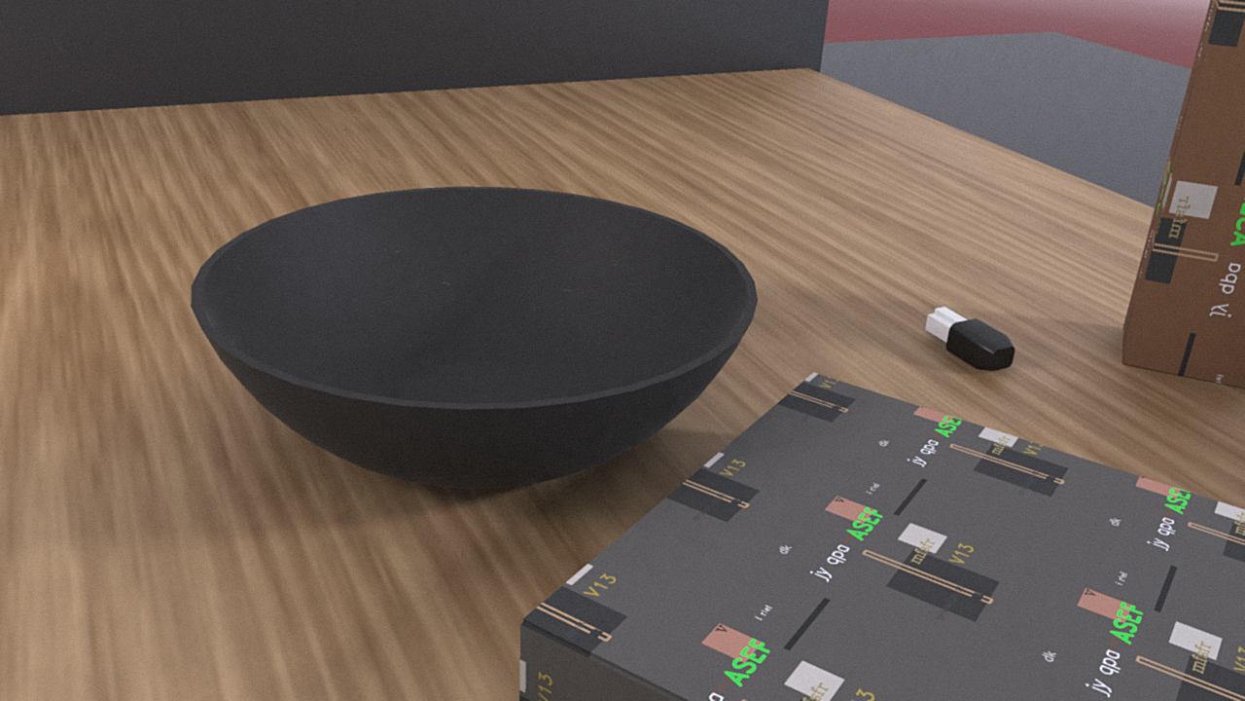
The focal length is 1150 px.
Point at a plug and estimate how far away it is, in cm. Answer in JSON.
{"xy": [972, 340], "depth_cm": 44.5}
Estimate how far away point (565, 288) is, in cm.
43.9
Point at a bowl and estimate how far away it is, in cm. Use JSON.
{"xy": [474, 328], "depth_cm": 43.5}
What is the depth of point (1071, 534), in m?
0.305
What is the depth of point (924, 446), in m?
0.343
